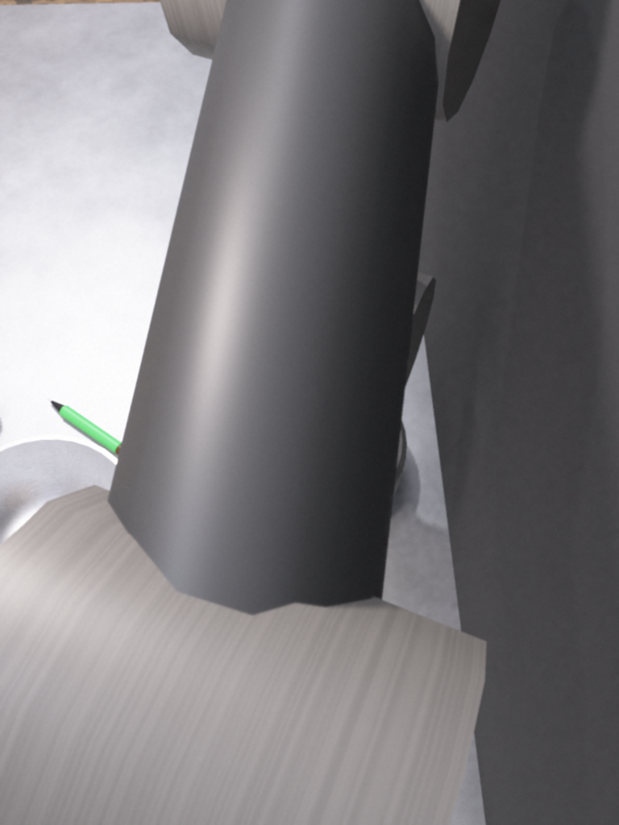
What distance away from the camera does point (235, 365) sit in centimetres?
19.2

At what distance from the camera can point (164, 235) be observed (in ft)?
2.418

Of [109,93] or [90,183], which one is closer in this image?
[90,183]

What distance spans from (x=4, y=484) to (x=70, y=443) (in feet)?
0.199

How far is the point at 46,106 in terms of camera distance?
83.2 cm

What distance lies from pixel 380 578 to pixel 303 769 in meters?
0.065

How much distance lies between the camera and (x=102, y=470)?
22.47 inches

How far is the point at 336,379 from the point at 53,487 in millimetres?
444

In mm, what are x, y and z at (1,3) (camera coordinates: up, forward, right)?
(1116, 2113, -841)

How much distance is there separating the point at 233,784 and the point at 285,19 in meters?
0.206

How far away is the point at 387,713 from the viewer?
157 mm

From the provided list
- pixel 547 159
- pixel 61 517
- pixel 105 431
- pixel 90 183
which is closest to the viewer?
pixel 61 517

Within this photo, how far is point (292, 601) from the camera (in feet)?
0.577

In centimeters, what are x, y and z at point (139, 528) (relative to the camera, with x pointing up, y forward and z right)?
(-2.8, 18.4, -4.0)

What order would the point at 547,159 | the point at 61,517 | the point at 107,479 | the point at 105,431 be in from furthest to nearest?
the point at 105,431
the point at 107,479
the point at 547,159
the point at 61,517

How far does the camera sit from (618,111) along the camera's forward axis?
261 millimetres

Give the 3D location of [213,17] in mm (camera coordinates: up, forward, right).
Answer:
(145, 283, -35)

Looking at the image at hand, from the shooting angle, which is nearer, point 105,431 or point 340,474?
point 340,474

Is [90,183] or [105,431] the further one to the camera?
[90,183]

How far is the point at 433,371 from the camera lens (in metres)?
0.634

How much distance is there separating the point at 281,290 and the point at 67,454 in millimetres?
417

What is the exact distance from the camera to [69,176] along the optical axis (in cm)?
77.8

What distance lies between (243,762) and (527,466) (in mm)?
259
